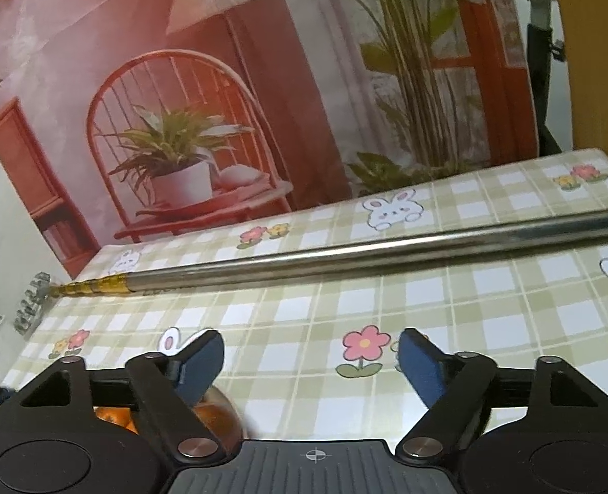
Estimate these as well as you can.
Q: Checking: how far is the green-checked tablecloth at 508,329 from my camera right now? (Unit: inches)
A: 10.4
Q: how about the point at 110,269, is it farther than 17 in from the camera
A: Yep.
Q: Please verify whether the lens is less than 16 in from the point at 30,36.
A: Nope.
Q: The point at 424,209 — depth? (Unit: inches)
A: 17.4
